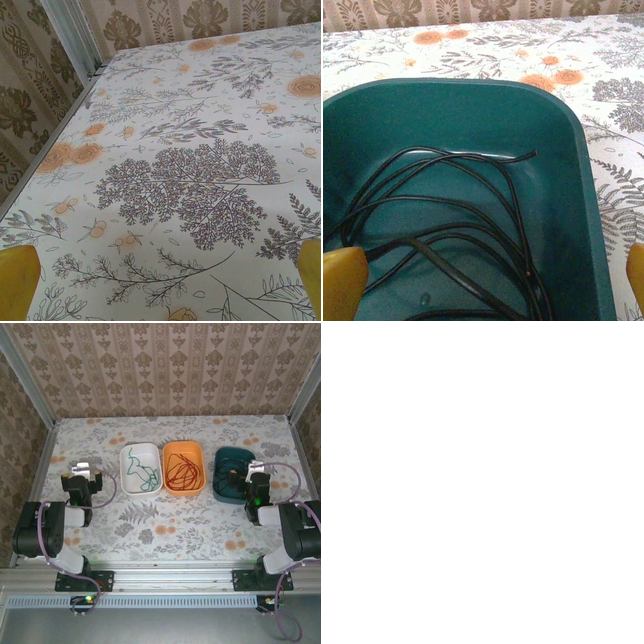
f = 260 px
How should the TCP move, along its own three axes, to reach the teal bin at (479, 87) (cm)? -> left 1.0 centimeters, up 4.3 centimeters, forward 10.1 centimeters
